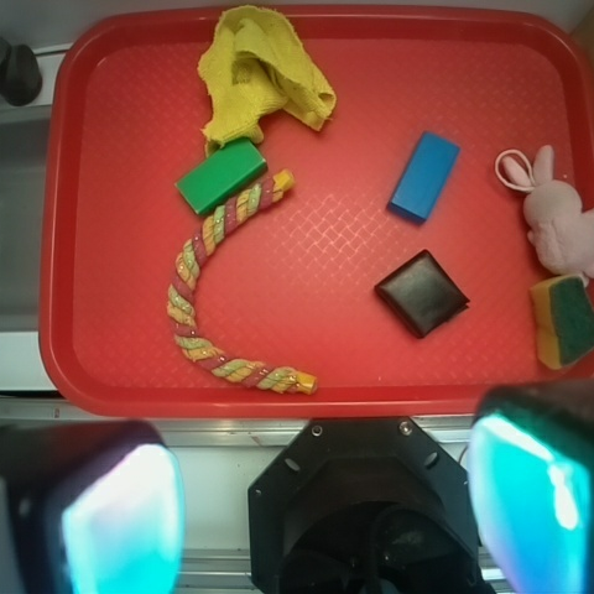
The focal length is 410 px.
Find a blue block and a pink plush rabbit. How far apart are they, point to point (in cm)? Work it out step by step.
Blue block: pixel (425, 177), depth ≈ 28.3 cm
Pink plush rabbit: pixel (561, 219), depth ≈ 26.9 cm
Offset across the image ≈ 9.5 cm
Depth offset = 28.3 - 26.9 = 1.4 cm
Distance = √(offset across the image² + depth offset²) = √(9.5² + 1.4²) = 9.6 cm
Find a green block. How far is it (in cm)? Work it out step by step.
Location: (222, 177)
Opposite edges: (186, 200), (258, 149)
Span in pixels = √((258 - 186)² + (200 - 149)²) = 88 px
True span ≈ 6.0 cm
Distance from the camera = focal length · true span / span in pixels = 410 · 6.0 / 88 = 28.0 cm
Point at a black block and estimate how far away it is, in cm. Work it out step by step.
Location: (422, 292)
Opposite edges: (398, 267), (443, 322)
Span in pixels = √((443 - 398)² + (322 - 267)²) = 71 px
True span ≈ 4.7 cm
Distance from the camera = focal length · true span / span in pixels = 410 · 4.7 / 71 = 27.1 cm
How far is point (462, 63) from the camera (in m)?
0.303
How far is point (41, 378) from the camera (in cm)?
27.6
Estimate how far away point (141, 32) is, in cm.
28.9
